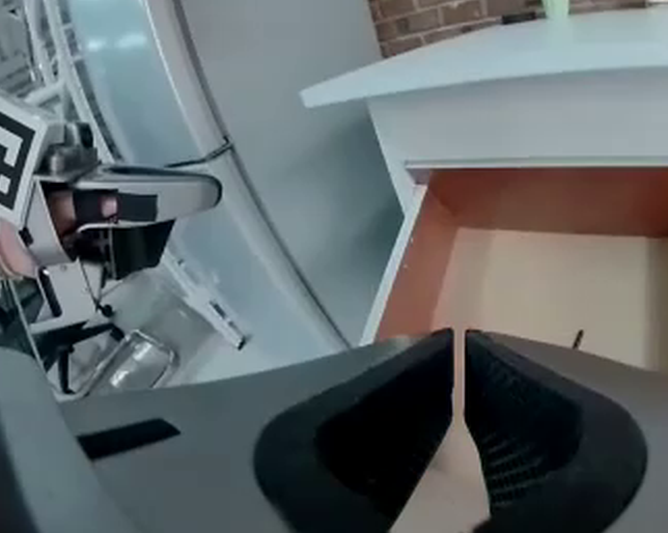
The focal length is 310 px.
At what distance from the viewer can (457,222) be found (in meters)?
0.360

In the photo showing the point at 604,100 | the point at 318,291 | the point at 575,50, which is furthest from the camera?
the point at 318,291

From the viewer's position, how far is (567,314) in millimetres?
255

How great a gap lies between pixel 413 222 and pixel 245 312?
28.42 inches

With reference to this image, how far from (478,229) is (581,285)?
0.464ft

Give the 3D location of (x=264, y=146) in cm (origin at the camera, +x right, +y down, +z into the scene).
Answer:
(-12.7, -19.7, 53.7)

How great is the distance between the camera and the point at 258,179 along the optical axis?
0.543 meters

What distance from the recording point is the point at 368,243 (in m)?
0.790

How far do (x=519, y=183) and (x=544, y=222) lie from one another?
7.2 centimetres

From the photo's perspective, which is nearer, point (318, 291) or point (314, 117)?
point (314, 117)

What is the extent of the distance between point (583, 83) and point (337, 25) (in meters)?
0.633

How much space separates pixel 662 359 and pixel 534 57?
28.6 cm

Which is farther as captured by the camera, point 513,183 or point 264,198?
point 264,198

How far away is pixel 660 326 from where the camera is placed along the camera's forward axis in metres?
0.189

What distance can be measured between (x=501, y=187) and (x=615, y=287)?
0.157 metres

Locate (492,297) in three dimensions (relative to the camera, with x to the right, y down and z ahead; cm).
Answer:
(16.5, 4.0, 31.3)

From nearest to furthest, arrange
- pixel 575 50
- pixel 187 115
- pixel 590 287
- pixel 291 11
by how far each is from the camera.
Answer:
1. pixel 575 50
2. pixel 590 287
3. pixel 187 115
4. pixel 291 11

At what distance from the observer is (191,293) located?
3.640 feet

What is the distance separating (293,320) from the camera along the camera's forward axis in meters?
0.712

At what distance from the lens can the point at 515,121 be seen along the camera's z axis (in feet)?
0.603

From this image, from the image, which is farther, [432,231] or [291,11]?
[291,11]

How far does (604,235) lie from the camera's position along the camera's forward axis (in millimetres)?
246

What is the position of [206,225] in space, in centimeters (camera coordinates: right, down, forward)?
(-24.6, -7.1, 63.3)
